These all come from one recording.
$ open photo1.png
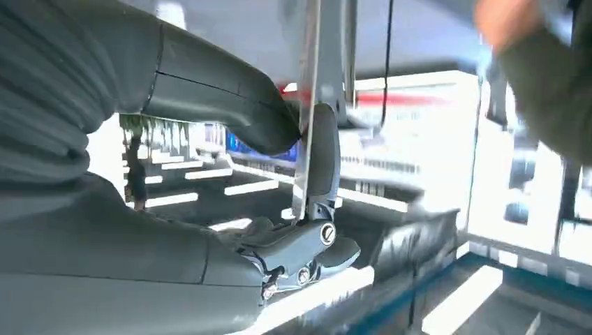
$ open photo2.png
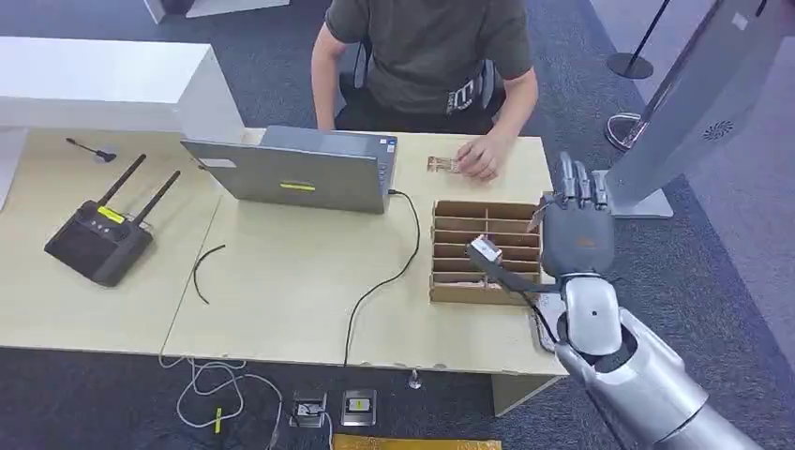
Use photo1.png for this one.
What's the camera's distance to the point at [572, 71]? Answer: 50.8 centimeters
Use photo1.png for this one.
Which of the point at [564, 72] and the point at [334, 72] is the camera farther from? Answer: the point at [334, 72]
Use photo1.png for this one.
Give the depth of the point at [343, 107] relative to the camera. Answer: 132.8 centimeters
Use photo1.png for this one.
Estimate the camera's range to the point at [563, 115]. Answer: 52.3 centimeters
